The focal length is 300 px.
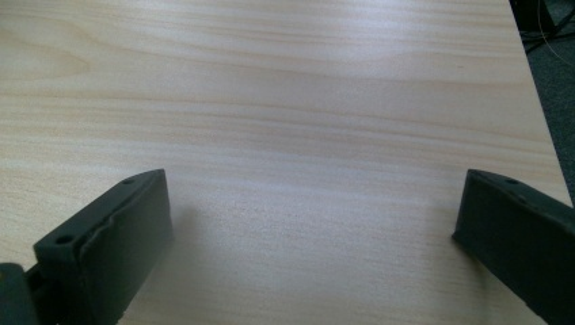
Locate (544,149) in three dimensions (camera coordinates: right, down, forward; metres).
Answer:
(0.091, -0.005, 0.103)

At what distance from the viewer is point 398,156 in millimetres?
101

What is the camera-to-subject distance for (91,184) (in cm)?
9.5

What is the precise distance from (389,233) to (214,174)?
0.193ft

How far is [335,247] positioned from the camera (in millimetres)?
88

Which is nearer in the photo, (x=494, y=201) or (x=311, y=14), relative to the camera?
(x=494, y=201)

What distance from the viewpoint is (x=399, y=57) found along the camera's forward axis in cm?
11.9

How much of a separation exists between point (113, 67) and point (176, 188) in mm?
61

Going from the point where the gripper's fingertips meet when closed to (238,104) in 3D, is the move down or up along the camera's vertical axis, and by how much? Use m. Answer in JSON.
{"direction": "up", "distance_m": 0.030}

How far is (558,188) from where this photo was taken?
95 millimetres

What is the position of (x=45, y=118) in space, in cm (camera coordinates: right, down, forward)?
(-8.7, -1.6, 10.6)

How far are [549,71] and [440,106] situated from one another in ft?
2.839

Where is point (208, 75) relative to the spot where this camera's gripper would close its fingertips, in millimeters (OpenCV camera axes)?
(-40, -43, 2)

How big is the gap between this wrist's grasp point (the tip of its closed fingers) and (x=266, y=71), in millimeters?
48

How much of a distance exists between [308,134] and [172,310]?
0.068m

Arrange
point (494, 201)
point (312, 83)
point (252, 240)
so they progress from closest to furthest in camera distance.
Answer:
point (494, 201), point (252, 240), point (312, 83)

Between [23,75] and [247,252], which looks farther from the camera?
[23,75]

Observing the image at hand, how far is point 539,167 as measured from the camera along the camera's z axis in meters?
0.100

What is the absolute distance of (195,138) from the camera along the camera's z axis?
0.338ft

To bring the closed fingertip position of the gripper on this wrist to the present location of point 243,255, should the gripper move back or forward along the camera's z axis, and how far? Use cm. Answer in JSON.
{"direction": "back", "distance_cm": 2.5}

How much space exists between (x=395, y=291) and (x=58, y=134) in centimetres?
12.2

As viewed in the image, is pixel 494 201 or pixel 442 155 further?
pixel 442 155

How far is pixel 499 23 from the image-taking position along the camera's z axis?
0.128 metres

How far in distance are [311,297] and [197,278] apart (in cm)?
3.3

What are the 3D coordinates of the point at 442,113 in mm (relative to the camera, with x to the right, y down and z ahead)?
(58, -19, 108)

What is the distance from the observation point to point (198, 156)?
100mm

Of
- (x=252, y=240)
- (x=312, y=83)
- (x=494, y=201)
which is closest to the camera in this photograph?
(x=494, y=201)
